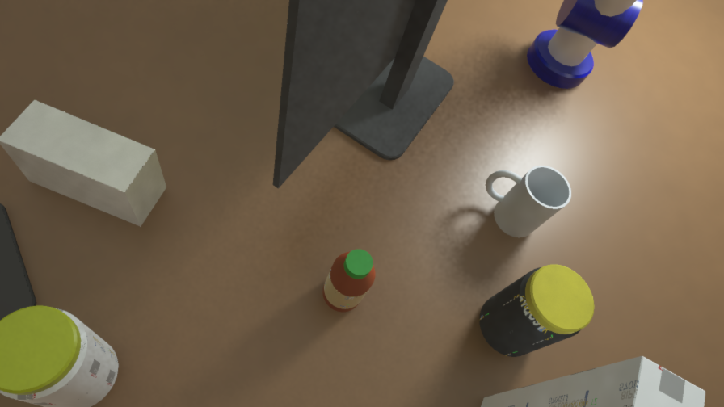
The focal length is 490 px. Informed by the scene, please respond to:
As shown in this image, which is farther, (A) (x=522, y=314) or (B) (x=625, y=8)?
(B) (x=625, y=8)

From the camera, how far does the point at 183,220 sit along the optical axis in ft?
2.071

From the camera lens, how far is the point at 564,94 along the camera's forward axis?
2.884 ft

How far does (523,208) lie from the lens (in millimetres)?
664

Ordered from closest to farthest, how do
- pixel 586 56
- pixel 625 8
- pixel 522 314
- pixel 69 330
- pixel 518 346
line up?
pixel 69 330 → pixel 522 314 → pixel 518 346 → pixel 625 8 → pixel 586 56

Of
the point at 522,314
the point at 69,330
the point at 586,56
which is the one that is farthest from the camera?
the point at 586,56

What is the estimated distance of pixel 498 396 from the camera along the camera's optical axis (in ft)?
1.857

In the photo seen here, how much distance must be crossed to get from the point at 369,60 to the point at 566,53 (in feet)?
1.436

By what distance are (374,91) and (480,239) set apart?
283 millimetres

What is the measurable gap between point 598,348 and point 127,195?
2.056ft

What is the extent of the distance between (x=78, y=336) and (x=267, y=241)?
258 millimetres

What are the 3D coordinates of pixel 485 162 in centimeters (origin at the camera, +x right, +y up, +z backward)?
(19.3, 6.4, -77.3)

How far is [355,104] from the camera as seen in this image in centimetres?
76.1

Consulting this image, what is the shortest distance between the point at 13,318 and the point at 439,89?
645mm

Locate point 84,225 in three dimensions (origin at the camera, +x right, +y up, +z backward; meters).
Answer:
(-0.339, -0.027, -0.602)

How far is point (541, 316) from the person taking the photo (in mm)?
522

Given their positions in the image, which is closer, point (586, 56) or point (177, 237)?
point (177, 237)

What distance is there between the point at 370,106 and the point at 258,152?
0.189 meters

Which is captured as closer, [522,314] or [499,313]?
[522,314]

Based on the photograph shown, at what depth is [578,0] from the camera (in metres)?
0.759

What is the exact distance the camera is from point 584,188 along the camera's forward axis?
790 millimetres

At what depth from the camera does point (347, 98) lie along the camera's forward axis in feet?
1.967

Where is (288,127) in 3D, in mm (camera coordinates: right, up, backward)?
(-70, 72, -468)
